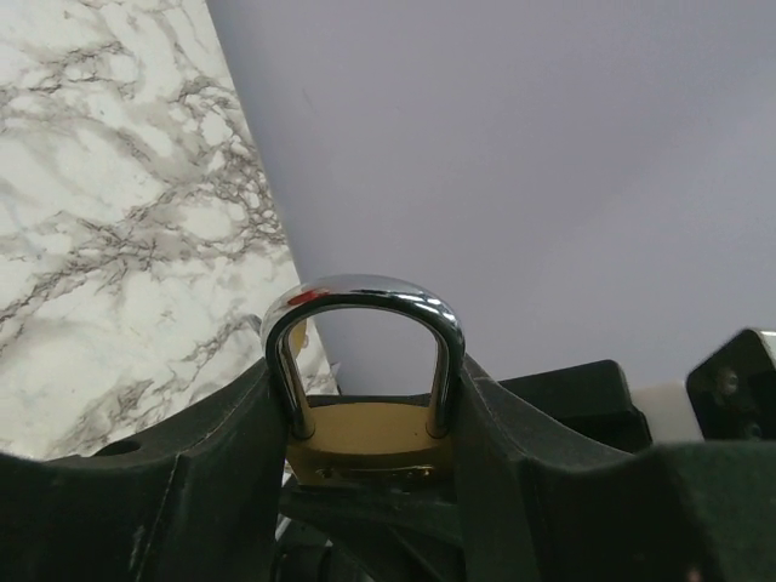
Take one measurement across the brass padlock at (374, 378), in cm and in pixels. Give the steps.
True span ~ 4.6 cm
Endpoints: (273, 381), (460, 376)
Span in pixels = sqrt((460 - 273)**2 + (381 - 376)**2) = 187 px
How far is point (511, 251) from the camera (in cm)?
64.5
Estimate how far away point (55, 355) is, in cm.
36.3
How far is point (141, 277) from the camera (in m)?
0.45
